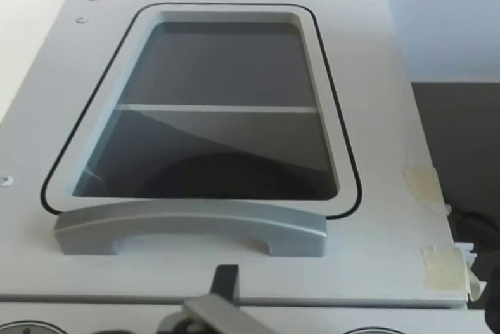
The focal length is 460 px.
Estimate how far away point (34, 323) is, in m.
0.201
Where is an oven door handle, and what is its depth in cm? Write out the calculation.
Position in the image: (192, 225)
Endpoints: (54, 226), (326, 229)
Apparent size = √((326 - 54)² + (229 - 226)²) = 272 px
Actual size ≈ 12.3 cm
Depth = focal length · actual size / apparent size = 460 · 12.3 / 272 = 20.8 cm
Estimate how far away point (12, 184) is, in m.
0.249
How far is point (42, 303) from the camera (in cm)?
20.8
